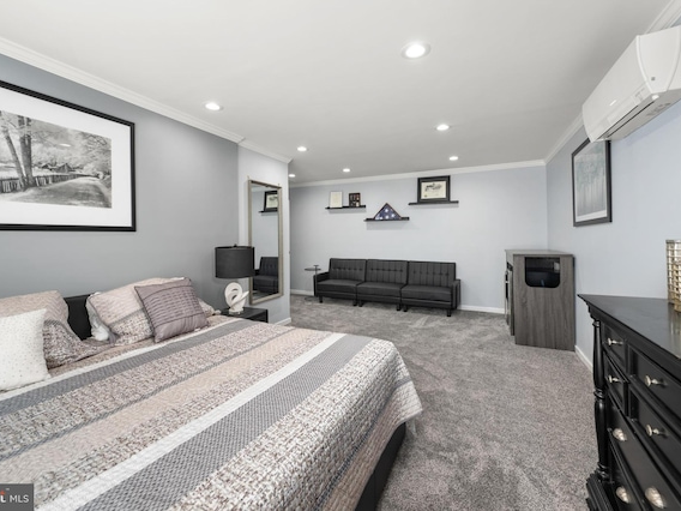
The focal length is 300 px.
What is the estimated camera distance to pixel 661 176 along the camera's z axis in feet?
6.10

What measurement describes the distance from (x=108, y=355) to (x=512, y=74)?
133 inches

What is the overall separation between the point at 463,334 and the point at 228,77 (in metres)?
4.01

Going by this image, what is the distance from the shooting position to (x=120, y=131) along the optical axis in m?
2.49

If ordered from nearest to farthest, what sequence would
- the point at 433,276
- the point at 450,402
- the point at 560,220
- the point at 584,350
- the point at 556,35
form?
the point at 556,35 < the point at 450,402 < the point at 584,350 < the point at 560,220 < the point at 433,276

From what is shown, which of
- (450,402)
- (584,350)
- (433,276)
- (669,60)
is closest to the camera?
(669,60)

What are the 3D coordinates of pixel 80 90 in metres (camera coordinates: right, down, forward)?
(-1.97, -1.25, 2.26)

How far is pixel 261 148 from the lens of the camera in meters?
4.03

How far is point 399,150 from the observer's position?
439 centimetres

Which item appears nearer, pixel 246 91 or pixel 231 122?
pixel 246 91

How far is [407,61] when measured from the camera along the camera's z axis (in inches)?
85.2

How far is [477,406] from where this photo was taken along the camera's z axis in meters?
2.40

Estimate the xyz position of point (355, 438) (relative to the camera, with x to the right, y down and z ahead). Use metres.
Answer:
(0.06, 0.77, 1.29)

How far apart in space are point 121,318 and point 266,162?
2.82 metres

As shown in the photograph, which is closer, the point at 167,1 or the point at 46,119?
the point at 167,1

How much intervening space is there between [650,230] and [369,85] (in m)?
2.19

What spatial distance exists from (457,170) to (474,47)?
3776 millimetres

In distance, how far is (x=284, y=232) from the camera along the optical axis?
4.56 meters

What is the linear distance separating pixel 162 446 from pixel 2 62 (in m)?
2.60

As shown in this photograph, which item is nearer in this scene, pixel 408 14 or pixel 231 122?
pixel 408 14

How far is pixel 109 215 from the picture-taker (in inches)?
95.2

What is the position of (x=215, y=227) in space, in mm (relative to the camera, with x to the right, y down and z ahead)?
(-1404, -314, 3369)

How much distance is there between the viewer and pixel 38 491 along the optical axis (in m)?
0.77
